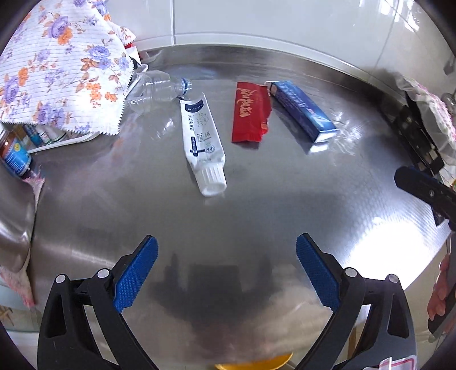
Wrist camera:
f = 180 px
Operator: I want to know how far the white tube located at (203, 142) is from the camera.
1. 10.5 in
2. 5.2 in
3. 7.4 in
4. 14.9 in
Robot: 3
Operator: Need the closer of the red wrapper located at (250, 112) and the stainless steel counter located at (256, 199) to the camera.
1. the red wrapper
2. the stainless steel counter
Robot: 2
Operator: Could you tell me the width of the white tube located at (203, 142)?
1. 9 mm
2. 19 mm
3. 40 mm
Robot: 3
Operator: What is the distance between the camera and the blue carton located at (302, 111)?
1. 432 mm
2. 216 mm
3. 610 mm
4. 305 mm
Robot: 2
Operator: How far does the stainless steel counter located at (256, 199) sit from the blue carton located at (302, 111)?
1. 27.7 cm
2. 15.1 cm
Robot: 2
